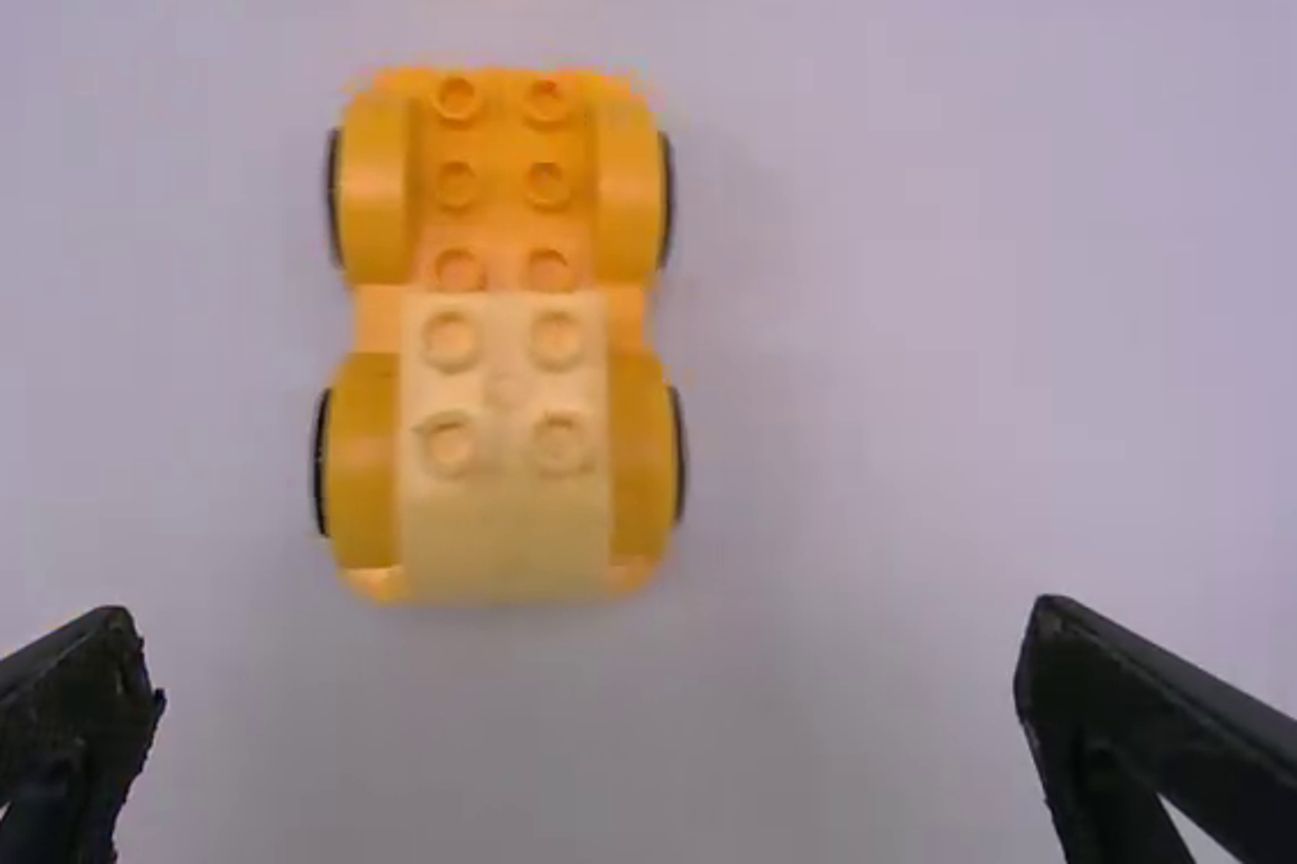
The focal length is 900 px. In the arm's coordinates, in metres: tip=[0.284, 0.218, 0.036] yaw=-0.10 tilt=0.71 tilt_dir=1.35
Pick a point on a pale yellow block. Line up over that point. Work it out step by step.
Pale yellow block: pixel (505, 452)
Where the gripper would land: (545, 610)
Gap right in the image ≈ -0.009 m
Gap up in the image ≈ 0.025 m
Image right, in the arm's axes = (cos(yaw), sin(yaw)) = (cos(-0.10), sin(-0.10)) = (0.995, -0.100)
Image up, in the arm's axes = (-sin(yaw), cos(yaw)) = (0.100, 0.995)
Move = gap right × image right + gap up × image up = -0.009 × (0.995, -0.100) + 0.025 × (0.100, 0.995) = (-0.006, 0.026) m
New position = tip + move = (0.284, 0.218) + (-0.006, 0.026) = (0.278, 0.244) m
Distance to move = √((-0.006)² + 0.026²) = 0.027 m
Lined up before the move (within 0.02 m)? 0.027 ≥ 0.02, so no
